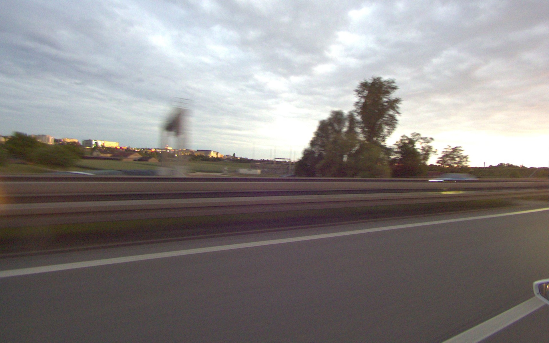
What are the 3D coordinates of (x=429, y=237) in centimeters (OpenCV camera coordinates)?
(371, 148, 682)

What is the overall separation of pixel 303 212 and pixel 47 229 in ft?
20.7

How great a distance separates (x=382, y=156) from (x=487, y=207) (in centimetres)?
6037

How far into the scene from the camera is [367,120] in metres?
79.0

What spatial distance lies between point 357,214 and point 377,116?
70058 mm

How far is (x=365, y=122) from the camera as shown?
79.4 metres

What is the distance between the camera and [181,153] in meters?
27.8

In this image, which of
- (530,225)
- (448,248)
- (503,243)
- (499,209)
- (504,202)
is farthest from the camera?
(504,202)

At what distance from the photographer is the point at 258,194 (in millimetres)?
10486

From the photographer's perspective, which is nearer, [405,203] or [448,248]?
[448,248]

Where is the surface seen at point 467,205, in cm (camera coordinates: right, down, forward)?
(874, 138, 1291)

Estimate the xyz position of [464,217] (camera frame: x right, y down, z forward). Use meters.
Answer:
(6.89, 1.54, 10.33)

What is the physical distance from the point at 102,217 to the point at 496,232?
9517 millimetres

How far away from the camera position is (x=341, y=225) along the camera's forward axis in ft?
26.5

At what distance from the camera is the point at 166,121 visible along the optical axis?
38779 millimetres

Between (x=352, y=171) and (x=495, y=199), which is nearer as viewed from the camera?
(x=495, y=199)

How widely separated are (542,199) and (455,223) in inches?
530

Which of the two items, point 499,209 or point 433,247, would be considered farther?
point 499,209

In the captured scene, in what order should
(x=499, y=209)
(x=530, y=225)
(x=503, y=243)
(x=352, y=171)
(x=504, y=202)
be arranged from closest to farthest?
(x=503, y=243) < (x=530, y=225) < (x=499, y=209) < (x=504, y=202) < (x=352, y=171)

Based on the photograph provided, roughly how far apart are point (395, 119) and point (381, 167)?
502 inches

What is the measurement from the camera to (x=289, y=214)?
7998mm

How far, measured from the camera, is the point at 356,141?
235ft

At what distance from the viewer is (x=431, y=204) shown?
1182cm
